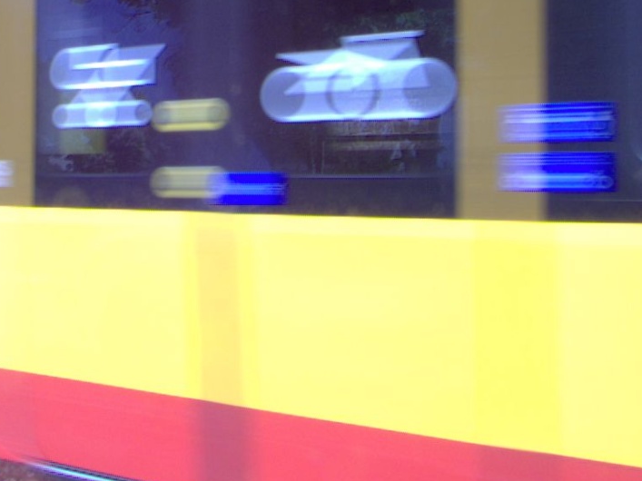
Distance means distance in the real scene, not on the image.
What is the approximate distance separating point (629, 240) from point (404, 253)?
19.8 inches

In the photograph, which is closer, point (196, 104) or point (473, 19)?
point (473, 19)

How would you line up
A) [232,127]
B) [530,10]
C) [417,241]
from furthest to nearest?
1. [232,127]
2. [417,241]
3. [530,10]

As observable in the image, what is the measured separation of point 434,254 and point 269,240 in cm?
43

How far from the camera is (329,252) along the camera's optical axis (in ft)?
7.49

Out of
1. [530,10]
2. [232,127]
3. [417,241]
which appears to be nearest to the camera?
[530,10]

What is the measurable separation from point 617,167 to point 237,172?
91 centimetres

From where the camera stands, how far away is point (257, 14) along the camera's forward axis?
2.41 meters

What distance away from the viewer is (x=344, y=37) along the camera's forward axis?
13.3 ft

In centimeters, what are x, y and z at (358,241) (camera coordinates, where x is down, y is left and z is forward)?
(0, -9, 227)

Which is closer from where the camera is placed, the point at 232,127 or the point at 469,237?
the point at 469,237

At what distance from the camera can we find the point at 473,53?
84.0 inches

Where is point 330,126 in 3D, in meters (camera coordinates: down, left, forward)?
(-0.29, -0.02, 2.37)

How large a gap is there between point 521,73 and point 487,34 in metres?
0.14

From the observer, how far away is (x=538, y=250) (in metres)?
2.08

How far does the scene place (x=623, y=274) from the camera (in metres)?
2.22

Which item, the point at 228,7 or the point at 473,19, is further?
the point at 228,7

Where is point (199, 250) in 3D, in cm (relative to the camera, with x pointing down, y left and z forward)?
(3, 33, 242)

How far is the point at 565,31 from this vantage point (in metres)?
2.23

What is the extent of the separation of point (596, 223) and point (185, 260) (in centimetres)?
103

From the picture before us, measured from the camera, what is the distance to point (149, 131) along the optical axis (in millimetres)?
2474

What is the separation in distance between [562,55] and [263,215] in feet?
2.65

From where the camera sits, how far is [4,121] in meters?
2.58
